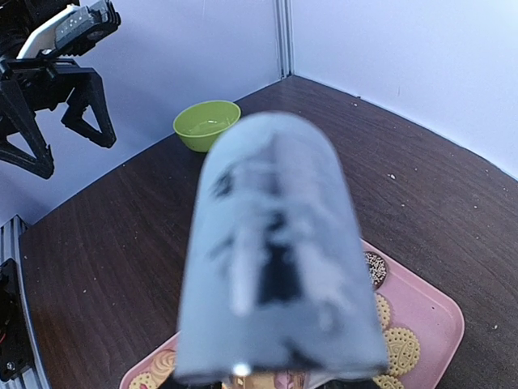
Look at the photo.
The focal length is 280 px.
Q: Check whether the green bowl at (198, 126) sits less than 90 cm away from the jaw tips. (Y/N)
A: Y.
Q: How far must I push the gripper forward so the fingertips line up with the pink tray at (422, 308)? [centimeters]
A: Approximately 10.6 cm.
Q: Lateral offset, tool tip to the pink tray at (422, 308)? [centimeters]
A: 16.4 cm right.
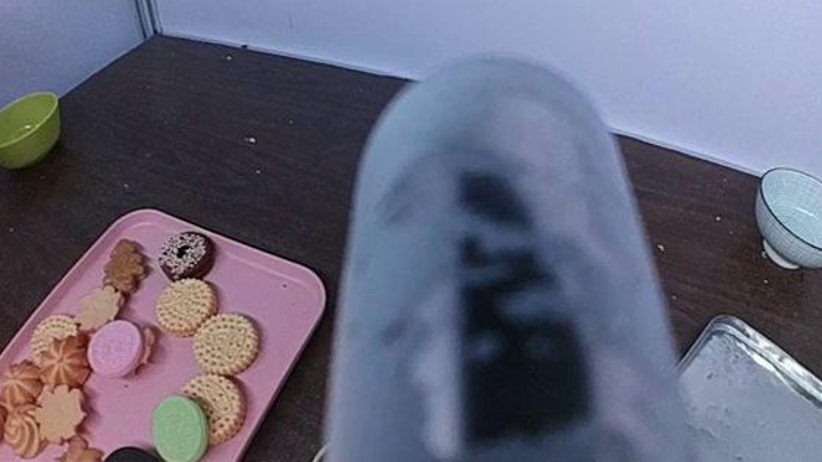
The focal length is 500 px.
Q: Check whether the pink tray at (276, 292) sits less than 20 cm away from the jaw tips. (Y/N)
A: N.
Q: How far must I push the gripper forward so the fingertips line up with the pink sandwich disc at (116, 345)? [centimeters]
A: Approximately 14.4 cm.
Q: Lateral offset, tool tip to the pink sandwich disc at (116, 345)? [centimeters]
A: 23.9 cm left.
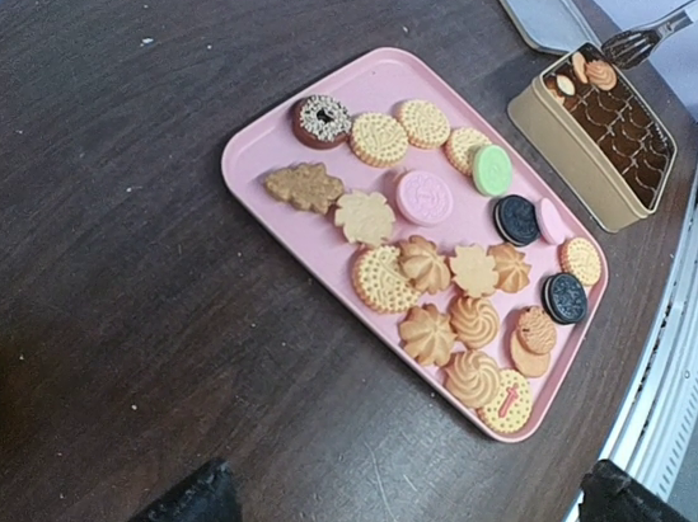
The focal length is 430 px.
Q: Check whether the pink tray at (388, 76) sits less than 80 cm away from the jaw tips. (Y/N)
A: Y.
Q: How far must I push the gripper forward so the fingertips line up with the black cookie at (515, 214)? [centimeters]
A: Approximately 28.1 cm.
Q: Lateral offset, tool tip to the black cookie at (515, 214)? [centimeters]
A: 8.9 cm right.
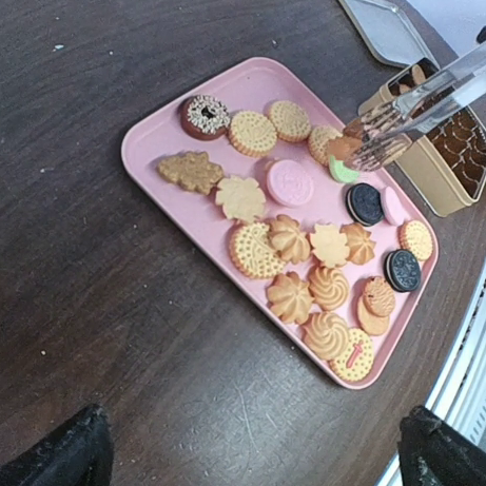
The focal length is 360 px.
Q: Check whether the pink tray at (258, 82) sits less than 20 cm away from the jaw tips. (Y/N)
A: N.
Q: How far must I push the gripper forward so the fingertips line up with the black cookie at (364, 199)? [centimeters]
A: Approximately 27.5 cm.
Q: Lateral offset, tool tip to the black cookie at (364, 199)? [centimeters]
A: 11.0 cm right.
